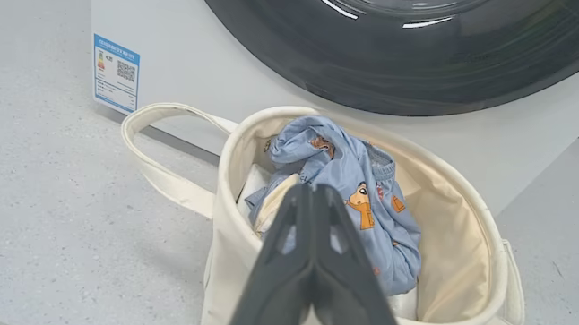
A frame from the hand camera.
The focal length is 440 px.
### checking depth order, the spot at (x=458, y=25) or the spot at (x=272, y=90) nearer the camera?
Of the spot at (x=458, y=25) and the spot at (x=272, y=90), the camera is closer to the spot at (x=458, y=25).

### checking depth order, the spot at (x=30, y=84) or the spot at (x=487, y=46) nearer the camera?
Of the spot at (x=30, y=84) and the spot at (x=487, y=46), the camera is closer to the spot at (x=487, y=46).

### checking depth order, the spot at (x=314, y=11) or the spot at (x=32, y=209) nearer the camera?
Of the spot at (x=314, y=11) and the spot at (x=32, y=209), the camera is closer to the spot at (x=314, y=11).

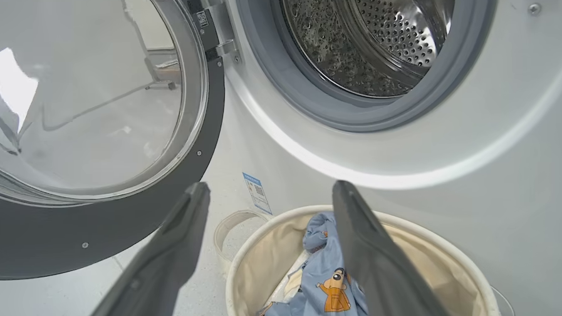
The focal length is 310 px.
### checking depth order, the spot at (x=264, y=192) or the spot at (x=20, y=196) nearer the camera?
Of the spot at (x=264, y=192) and the spot at (x=20, y=196), the camera is closer to the spot at (x=20, y=196).

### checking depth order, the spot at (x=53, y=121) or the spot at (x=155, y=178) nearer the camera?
Of the spot at (x=53, y=121) and the spot at (x=155, y=178), the camera is closer to the spot at (x=53, y=121).

